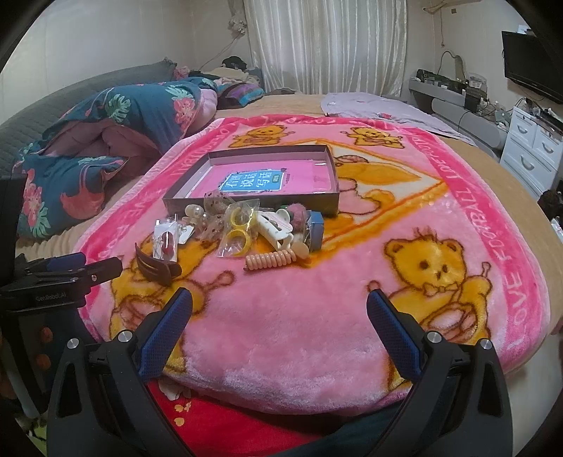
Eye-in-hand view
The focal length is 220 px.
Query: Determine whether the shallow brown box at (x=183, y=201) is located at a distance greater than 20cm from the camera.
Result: yep
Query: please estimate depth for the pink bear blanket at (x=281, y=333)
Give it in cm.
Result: It's roughly 20.0cm from the lens.
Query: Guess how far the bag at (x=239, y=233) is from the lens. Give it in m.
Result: I'd estimate 0.281m.
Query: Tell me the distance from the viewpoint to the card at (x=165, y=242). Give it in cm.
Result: Close to 27.2cm.
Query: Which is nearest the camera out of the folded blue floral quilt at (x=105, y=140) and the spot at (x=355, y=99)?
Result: The folded blue floral quilt at (x=105, y=140) is closest.
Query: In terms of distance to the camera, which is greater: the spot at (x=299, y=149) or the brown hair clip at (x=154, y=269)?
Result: The spot at (x=299, y=149) is further away.
